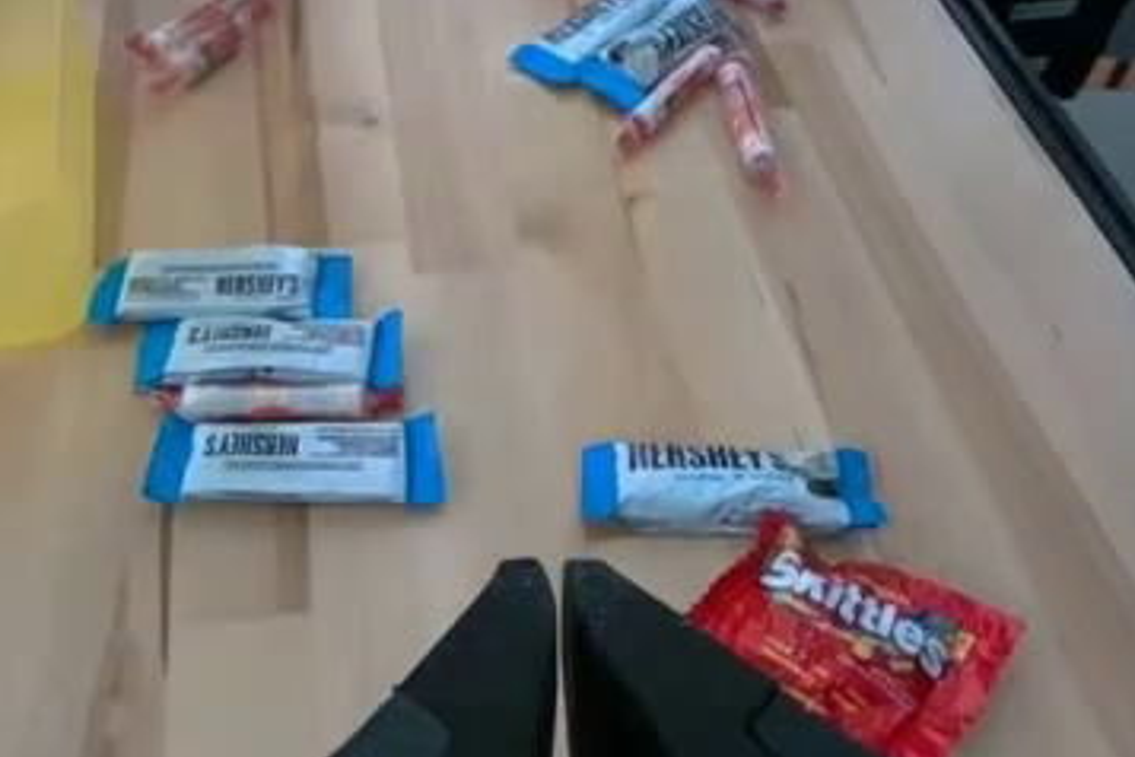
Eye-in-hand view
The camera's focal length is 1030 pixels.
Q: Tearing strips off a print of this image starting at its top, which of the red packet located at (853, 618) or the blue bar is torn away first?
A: The blue bar
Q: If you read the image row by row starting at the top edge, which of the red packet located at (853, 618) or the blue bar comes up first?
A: The blue bar
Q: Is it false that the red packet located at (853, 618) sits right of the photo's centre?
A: No
